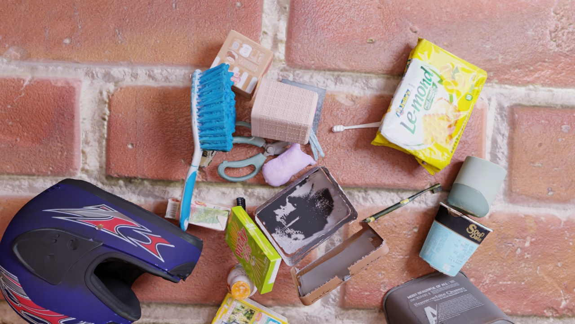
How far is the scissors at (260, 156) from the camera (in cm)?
84.6
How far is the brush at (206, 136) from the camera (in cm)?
77.4
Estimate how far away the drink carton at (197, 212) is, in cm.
83.2
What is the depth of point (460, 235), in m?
0.78
